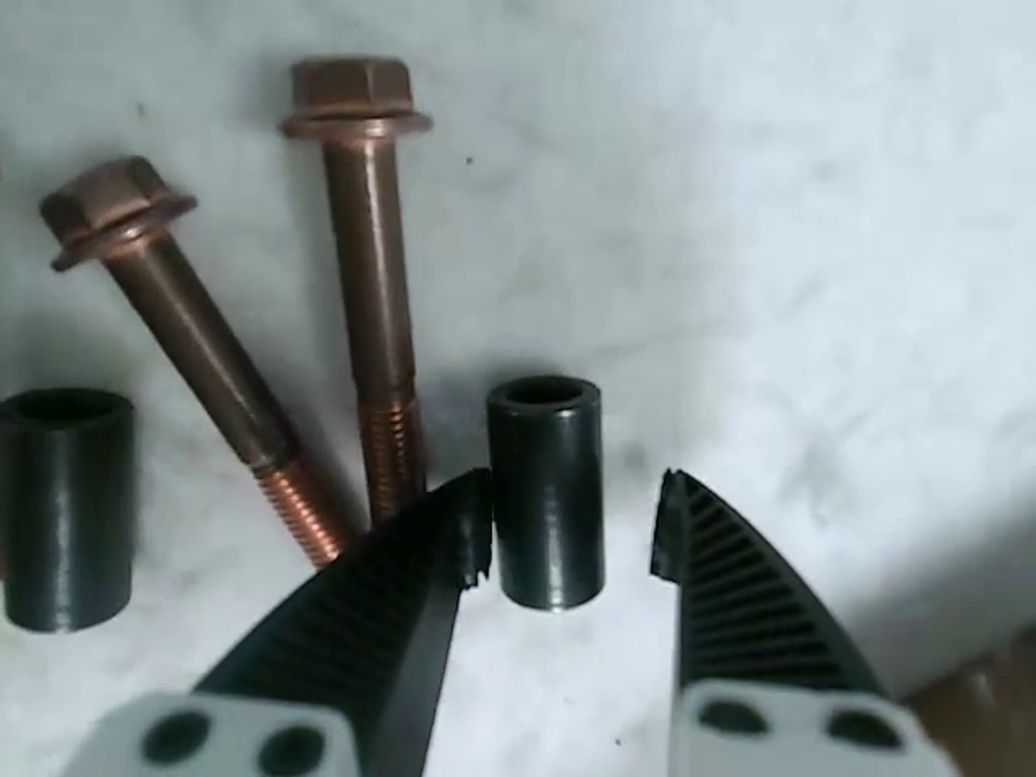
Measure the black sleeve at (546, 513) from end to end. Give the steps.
True size ~ 3.7 cm
Edges: (543, 376), (549, 610)
Size in pixels = sqrt((549 - 543)**2 + (610 - 376)**2) = 234 px
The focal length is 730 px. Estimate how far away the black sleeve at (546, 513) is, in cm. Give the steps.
Depth = focal length * true size / size in pixels = 730 * 3.7 / 234 = 11.5 cm
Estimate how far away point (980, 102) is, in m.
0.11
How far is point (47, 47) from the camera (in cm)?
10.0
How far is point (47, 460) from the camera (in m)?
0.10
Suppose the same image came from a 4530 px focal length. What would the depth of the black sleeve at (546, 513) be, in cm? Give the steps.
Depth = focal length * true size / size in pixels = 4530 * 3.7 / 234 = 71.6 cm
